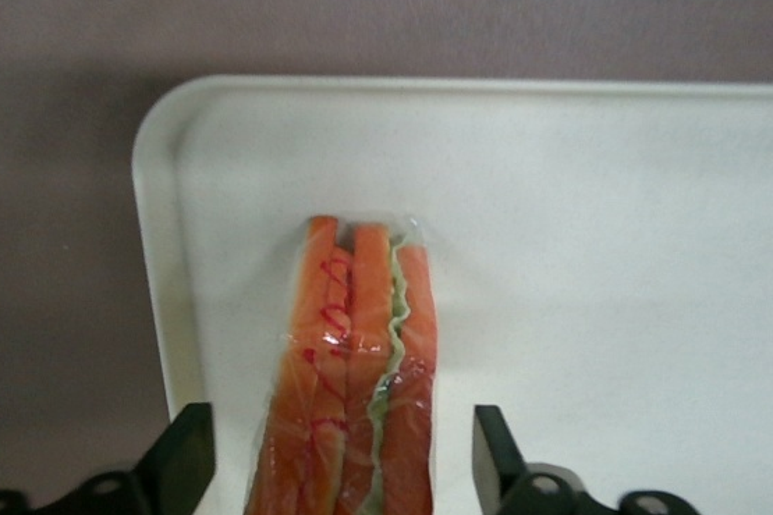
Q: Is the cream tray seen at (606, 256) within a radius of 30 centimeters around the gripper fingertips? Yes or no?
A: Yes.
Q: Determine, in the wrist camera frame, whether the TCP must shift up or down to point straight at the sandwich seen at (347, 393).
A: In the wrist camera image, pointing straight at the sandwich seen at (347, 393) requires the gripper to move up.
